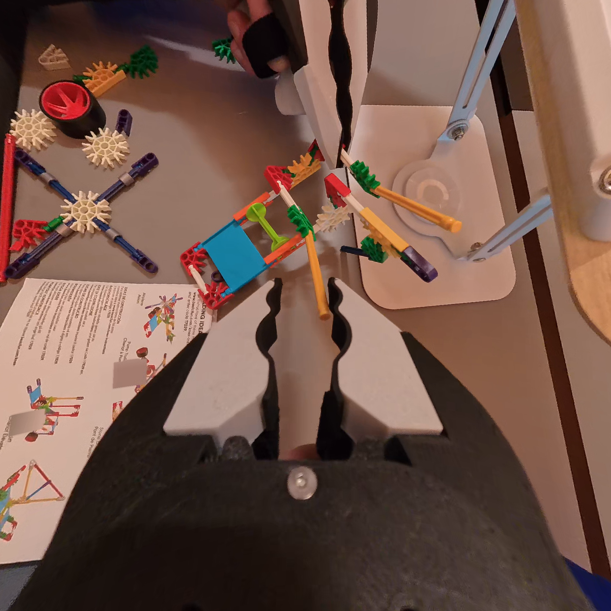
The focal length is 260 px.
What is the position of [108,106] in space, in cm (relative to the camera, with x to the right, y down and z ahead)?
(-19.2, -19.4, 24.9)

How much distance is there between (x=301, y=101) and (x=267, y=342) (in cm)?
17.6

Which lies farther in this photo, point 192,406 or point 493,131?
point 493,131

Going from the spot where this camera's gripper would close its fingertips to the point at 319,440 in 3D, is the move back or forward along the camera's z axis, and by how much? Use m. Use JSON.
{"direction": "forward", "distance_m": 0.074}

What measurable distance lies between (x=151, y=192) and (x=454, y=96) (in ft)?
1.16

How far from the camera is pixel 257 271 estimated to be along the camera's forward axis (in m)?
0.21

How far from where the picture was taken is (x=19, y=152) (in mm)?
227

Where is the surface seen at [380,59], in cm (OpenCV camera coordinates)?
(8.6, -28.5, 29.6)

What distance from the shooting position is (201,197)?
248mm

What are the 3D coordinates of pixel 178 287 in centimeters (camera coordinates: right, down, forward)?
(-11.0, -1.5, 22.1)

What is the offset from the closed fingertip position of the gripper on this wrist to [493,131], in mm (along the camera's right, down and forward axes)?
(220, -189, 148)

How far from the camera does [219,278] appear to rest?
228 millimetres

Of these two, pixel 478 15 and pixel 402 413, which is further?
pixel 478 15

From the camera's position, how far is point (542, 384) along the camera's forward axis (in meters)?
0.26

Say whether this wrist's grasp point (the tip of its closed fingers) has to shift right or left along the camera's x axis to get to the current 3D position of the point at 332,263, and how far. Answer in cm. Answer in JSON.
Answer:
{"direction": "right", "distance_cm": 2.6}

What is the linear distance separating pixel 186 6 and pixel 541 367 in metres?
0.54

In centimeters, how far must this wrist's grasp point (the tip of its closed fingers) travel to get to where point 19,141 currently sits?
29.6

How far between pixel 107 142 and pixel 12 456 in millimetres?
263

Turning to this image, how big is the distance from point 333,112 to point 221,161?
129mm

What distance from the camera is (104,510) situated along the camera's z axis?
4.8 centimetres

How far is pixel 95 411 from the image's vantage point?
0.626ft

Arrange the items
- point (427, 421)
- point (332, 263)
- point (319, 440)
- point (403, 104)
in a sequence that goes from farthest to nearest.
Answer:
point (403, 104) > point (332, 263) > point (319, 440) > point (427, 421)

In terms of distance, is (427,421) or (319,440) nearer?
(427,421)

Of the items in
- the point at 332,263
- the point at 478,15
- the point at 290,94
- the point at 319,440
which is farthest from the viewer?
the point at 478,15

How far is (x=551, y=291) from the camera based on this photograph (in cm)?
27.8

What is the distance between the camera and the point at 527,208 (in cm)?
14.9

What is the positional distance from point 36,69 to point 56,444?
1.118 feet
